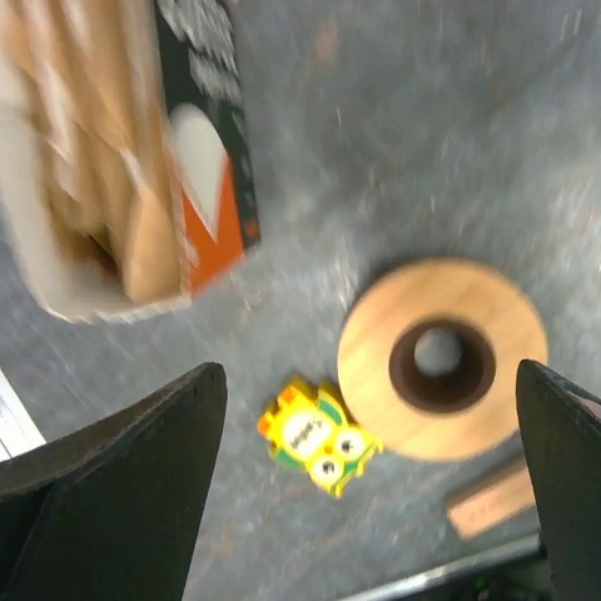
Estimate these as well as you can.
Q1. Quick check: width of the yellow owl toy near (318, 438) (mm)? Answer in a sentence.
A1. The yellow owl toy near (318, 438) is roughly 73 mm across.

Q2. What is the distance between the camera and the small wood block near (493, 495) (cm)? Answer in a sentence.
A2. Relative to the camera, the small wood block near (493, 495) sits at a depth of 34.6 cm.

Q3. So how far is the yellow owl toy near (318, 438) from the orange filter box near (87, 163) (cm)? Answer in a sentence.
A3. The orange filter box near (87, 163) lies at a distance from the yellow owl toy near (318, 438) of about 20.2 cm.

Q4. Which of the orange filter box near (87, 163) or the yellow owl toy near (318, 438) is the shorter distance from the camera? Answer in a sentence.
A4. Between the orange filter box near (87, 163) and the yellow owl toy near (318, 438), the one more in the foreground is the orange filter box.

